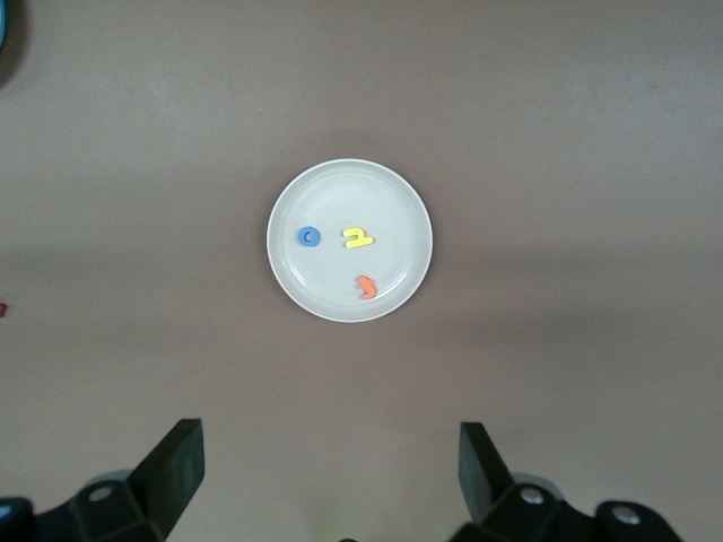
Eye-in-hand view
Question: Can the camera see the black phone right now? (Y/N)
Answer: N.

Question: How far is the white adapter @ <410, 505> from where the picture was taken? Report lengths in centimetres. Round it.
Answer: The camera can't see the white adapter from here.

